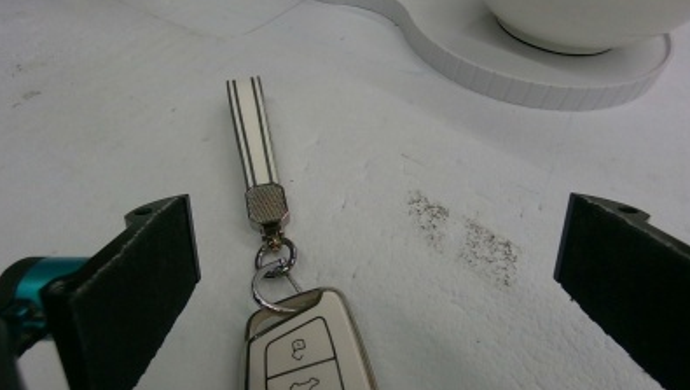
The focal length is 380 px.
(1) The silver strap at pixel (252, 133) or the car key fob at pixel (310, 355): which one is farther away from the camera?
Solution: the silver strap
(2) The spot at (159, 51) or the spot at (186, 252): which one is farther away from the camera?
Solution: the spot at (159, 51)
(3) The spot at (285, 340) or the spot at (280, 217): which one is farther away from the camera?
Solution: the spot at (280, 217)
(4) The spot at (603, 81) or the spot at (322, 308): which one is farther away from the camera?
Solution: the spot at (603, 81)
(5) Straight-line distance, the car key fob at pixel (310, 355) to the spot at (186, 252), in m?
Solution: 0.048 metres
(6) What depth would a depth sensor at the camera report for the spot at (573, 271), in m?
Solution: 0.076 metres
